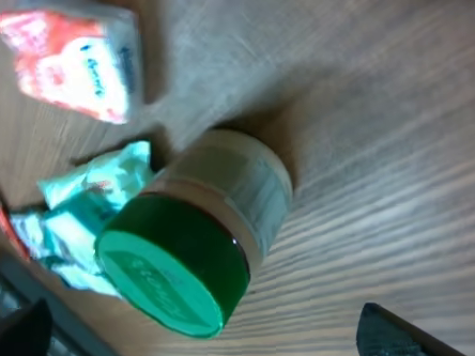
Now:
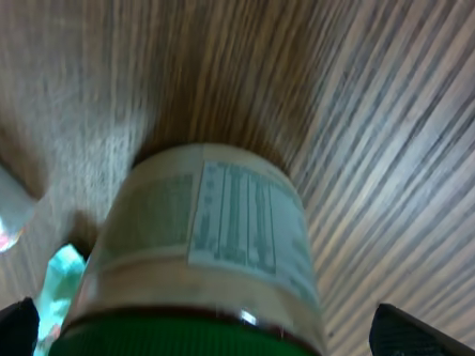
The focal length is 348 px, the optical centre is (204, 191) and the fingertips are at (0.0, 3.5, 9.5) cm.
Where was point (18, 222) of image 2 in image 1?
[132, 113]
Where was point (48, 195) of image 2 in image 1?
[153, 106]
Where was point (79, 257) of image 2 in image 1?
[148, 152]
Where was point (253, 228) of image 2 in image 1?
[260, 205]
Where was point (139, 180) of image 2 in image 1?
[218, 142]
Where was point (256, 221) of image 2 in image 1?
[263, 203]
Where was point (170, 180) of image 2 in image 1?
[236, 155]
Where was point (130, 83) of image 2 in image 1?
[250, 87]
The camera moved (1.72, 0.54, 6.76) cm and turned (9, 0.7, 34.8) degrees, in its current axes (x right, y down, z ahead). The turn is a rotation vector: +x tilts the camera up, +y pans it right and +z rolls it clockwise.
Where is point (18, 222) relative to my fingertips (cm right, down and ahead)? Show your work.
Same point in image 1: (132, 113)
Lens distortion: small
With the camera's turn undone = (132, 113) rotated by (-9, -0.7, -34.8) degrees = (113, 221)
Disparity in x = 113 - 18 = 95 px
Pixels from centre = 113 - 204 = -91 px
Depth = (focal length × move right - pixels from centre × move ahead) / disparity = (348 × 1.72 - (-91) × 6.76) / 95 = (598.56 - (-615.16)) / 95 = 1213.72 / 95 = 12.8 cm
Right of the camera = (x - centre x) × depth / focal length = (18 - 204) × 12.8 / 348 = -6.8 cm
Down from the camera = (y - centre y) × depth / focal length = (222 - 191) × 12.8 / 348 = 1.1 cm
Offset = (right, down, depth) - fingertips = (-6.8, 1.1, 12.8) - (0.0, 3.5, 9.5) = (-6.8, -2.4, 3.3) cm
Between the fingers? no
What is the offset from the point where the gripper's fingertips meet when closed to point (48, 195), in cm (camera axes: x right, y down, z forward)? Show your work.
Same point in image 1: (153, 106)
Lens distortion: small
With the camera's turn undone = (153, 106) rotated by (-9, -0.7, -34.8) degrees = (127, 203)
Disparity in x = 127 - 48 = 79 px
Pixels from centre = 127 - 204 = -77 px
Depth = (focal length × move right - pixels from centre × move ahead) / disparity = (348 × 1.72 - (-77) × 6.76) / 79 = (598.56 - (-520.52)) / 79 = 1119.08 / 79 = 14.2 cm
Right of the camera = (x - centre x) × depth / focal length = (48 - 204) × 14.2 / 348 = -6.4 cm
Down from the camera = (y - centre y) × depth / focal length = (195 - 191) × 14.2 / 348 = 0.2 cm
Offset = (right, down, depth) - fingertips = (-6.4, 0.2, 14.2) - (0.0, 3.5, 9.5) = (-6.4, -3.3, 4.7) cm
Between the fingers? no
